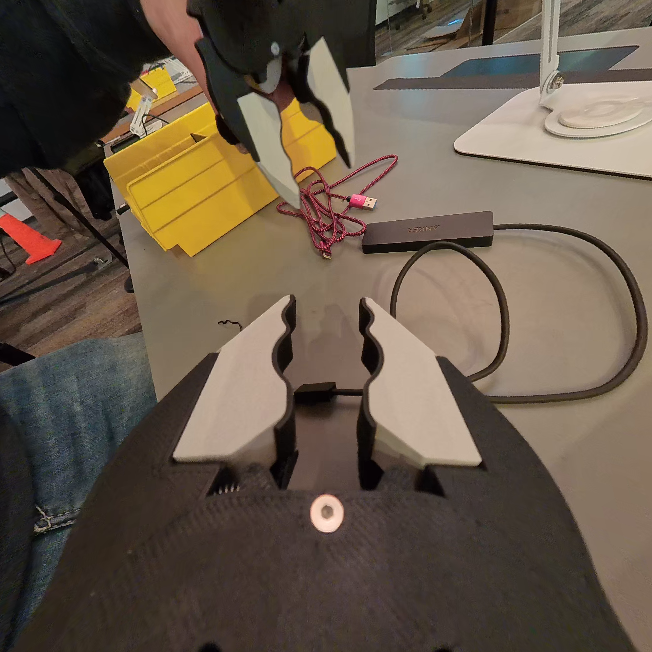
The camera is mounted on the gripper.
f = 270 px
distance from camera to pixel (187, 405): 7.5 centimeters.
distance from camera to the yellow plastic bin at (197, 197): 32.1 centimeters.
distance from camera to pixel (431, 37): 321.5 centimeters.
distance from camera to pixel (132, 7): 19.0 centimeters.
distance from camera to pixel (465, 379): 8.4 centimeters.
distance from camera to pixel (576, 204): 22.1 centimeters.
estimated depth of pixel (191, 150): 29.1 centimeters.
